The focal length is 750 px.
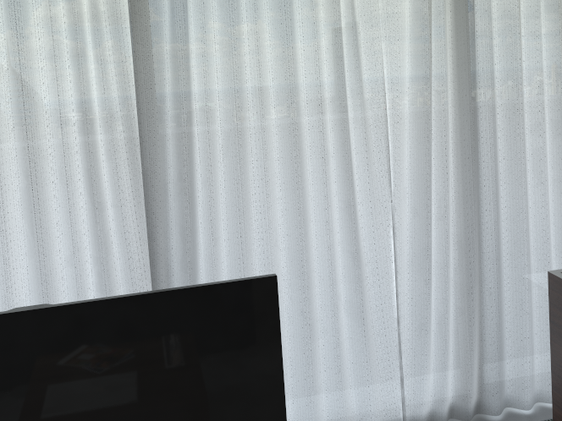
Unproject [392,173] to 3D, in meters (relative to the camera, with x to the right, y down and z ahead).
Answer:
(0.51, -0.17, 3.43)

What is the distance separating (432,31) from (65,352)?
87.7 inches

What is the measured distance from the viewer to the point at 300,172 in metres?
3.31

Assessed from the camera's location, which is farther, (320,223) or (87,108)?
(320,223)

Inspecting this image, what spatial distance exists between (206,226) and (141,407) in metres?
1.38

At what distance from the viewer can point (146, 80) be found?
10.2 ft

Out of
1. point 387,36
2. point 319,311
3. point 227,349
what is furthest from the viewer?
point 319,311

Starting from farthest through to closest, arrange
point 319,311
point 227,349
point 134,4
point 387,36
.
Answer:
point 319,311 → point 387,36 → point 134,4 → point 227,349

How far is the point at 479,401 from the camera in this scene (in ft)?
12.5

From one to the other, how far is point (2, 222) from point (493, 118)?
7.27 feet

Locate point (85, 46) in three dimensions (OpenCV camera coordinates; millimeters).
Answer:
(-808, -677, 3064)

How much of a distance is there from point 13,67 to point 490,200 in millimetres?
2216

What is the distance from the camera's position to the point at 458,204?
11.7 feet

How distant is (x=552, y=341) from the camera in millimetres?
2922

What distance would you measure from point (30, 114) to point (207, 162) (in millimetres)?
744

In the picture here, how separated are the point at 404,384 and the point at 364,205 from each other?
89 centimetres

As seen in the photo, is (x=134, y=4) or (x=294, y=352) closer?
(x=134, y=4)

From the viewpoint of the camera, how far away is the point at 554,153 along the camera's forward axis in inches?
142

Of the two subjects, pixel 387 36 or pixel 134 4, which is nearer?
pixel 134 4

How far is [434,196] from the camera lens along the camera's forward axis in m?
3.54

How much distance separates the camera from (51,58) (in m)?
3.06

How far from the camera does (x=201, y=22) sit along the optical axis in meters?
3.11

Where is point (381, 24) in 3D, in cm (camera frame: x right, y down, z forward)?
(45, -84, 329)
